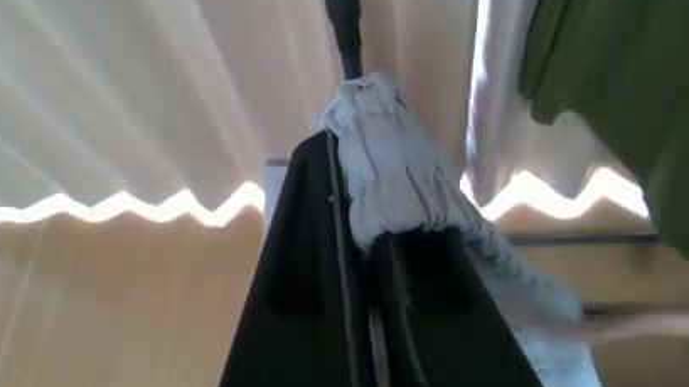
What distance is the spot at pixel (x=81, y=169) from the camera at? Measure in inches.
49.3 in

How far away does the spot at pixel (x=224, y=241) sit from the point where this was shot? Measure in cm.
137.3 cm

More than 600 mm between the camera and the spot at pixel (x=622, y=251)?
Yes

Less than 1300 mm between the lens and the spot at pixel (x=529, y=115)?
Yes

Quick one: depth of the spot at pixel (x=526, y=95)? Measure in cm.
90.1 cm

